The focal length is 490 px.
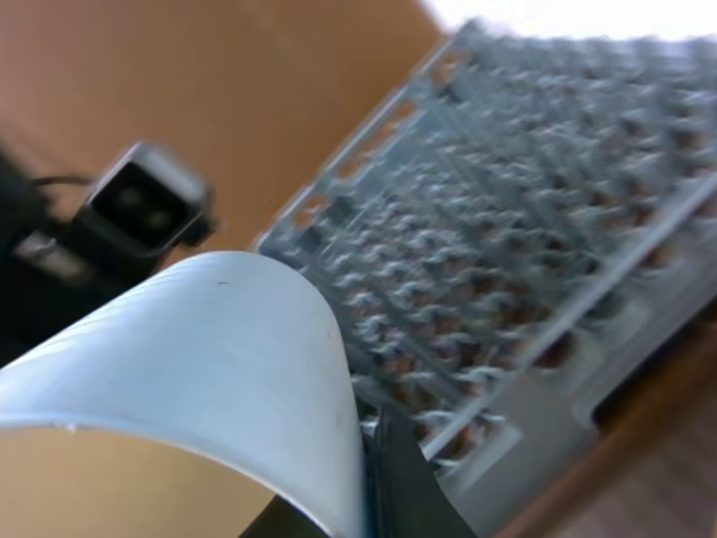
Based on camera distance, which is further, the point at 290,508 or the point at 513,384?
the point at 513,384

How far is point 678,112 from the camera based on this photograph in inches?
16.77

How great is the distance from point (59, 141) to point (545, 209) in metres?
0.724

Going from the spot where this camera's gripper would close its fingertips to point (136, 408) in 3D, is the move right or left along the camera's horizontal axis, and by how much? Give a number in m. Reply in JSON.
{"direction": "left", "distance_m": 0.030}

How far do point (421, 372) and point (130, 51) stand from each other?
0.647 meters

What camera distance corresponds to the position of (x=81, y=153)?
76.6 cm

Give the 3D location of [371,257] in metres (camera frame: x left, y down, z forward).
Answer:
(-0.016, -0.014, 0.624)

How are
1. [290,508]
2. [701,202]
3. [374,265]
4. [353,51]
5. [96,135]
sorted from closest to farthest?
1. [290,508]
2. [701,202]
3. [374,265]
4. [96,135]
5. [353,51]

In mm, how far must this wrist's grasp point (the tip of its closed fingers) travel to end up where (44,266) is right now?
213

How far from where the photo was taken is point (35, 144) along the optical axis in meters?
0.743

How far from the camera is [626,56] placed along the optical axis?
1.579 feet

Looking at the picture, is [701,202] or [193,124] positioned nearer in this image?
[701,202]

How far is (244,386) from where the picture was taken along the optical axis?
82 millimetres

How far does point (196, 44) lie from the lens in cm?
74.7

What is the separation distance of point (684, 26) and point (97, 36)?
74.4cm

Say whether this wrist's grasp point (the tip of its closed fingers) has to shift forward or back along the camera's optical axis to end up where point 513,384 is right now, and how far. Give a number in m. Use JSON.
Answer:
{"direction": "forward", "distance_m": 0.196}

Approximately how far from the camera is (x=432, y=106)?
0.688 meters

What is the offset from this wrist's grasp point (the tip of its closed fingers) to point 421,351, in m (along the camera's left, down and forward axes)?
(-0.062, 0.046, 0.375)

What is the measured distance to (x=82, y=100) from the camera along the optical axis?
73.6 centimetres

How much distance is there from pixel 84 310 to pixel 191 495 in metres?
0.167

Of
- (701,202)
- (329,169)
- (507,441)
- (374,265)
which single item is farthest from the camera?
(329,169)

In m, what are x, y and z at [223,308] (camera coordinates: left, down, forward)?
(0.029, 0.009, 0.105)

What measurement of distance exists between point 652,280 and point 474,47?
0.495m

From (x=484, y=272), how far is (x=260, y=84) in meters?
0.532

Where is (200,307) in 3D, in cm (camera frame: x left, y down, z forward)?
(3.4, 0.8, 10.3)

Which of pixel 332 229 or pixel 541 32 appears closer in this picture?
pixel 541 32

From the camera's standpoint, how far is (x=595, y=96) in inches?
18.98
